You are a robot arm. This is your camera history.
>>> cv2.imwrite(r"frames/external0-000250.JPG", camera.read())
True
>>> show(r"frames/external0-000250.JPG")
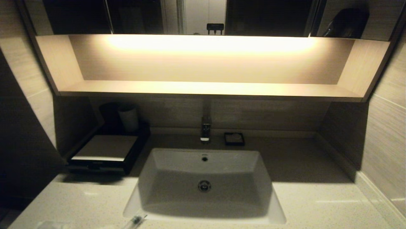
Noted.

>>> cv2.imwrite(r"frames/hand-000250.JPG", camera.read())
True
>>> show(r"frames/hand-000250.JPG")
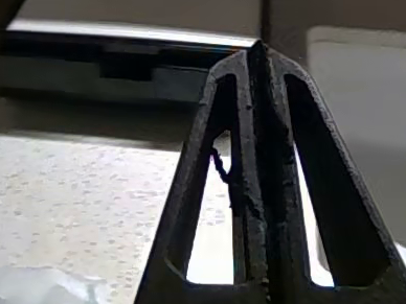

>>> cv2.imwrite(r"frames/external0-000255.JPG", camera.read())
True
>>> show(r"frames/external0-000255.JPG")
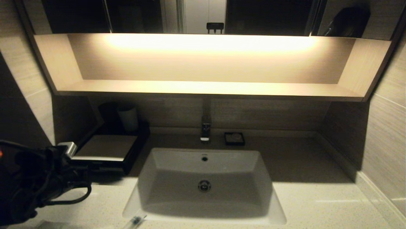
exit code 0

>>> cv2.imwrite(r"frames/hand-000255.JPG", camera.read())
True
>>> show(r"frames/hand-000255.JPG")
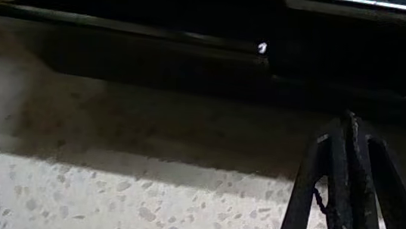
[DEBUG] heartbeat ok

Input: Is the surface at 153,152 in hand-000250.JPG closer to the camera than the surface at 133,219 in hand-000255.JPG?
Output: no
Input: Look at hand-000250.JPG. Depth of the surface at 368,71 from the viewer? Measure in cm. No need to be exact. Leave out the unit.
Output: 69
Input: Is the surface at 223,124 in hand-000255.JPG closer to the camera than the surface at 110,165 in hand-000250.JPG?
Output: yes
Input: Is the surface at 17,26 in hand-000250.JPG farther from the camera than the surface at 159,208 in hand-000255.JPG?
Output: yes
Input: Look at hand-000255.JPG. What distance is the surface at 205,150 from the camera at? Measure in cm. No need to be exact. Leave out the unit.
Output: 18
